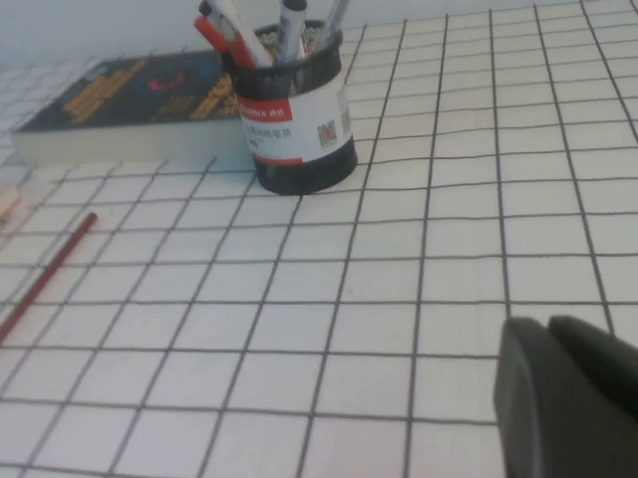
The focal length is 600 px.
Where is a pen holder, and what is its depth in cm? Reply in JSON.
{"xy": [293, 104], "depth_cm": 41.7}
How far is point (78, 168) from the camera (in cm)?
57.8
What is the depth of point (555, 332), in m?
0.106
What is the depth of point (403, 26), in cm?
71.4
